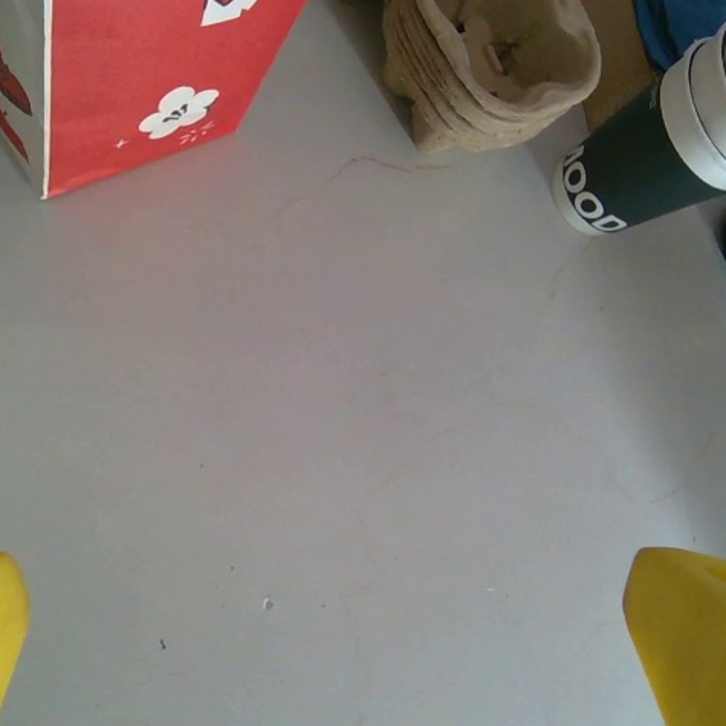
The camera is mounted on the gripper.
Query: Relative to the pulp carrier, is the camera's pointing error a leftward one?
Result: yes
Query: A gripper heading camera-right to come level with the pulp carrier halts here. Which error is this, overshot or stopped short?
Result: stopped short
